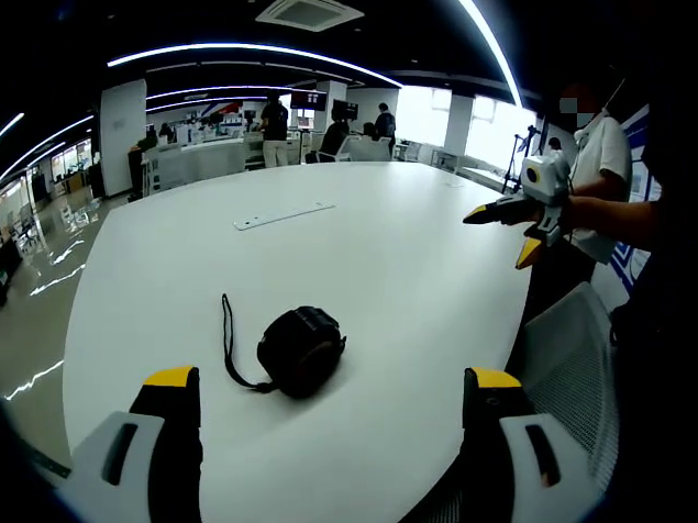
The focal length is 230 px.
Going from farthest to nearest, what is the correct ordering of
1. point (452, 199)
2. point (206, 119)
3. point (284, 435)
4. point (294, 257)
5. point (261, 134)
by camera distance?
point (206, 119)
point (261, 134)
point (452, 199)
point (294, 257)
point (284, 435)

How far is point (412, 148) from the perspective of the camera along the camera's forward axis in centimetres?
530.2

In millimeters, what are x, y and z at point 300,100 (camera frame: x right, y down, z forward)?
(-738, -2545, 2957)

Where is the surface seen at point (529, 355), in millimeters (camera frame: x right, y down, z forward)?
(310, 158, 282)

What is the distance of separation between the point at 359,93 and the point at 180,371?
7.990m

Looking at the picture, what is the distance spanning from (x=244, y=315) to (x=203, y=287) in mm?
104

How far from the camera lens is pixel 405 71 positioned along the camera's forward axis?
4.378 meters

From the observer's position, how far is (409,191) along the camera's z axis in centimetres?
96.2

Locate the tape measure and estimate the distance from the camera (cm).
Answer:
(300, 349), 18.9 cm

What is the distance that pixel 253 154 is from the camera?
2893 mm

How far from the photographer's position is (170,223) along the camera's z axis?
500 mm

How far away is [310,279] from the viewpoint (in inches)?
15.17

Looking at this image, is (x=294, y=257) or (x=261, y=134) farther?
(x=261, y=134)

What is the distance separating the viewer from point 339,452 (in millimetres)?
169

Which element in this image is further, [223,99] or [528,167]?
[223,99]

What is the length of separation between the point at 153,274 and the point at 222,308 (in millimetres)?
198

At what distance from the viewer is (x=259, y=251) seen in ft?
1.441

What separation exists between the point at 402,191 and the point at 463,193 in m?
0.480
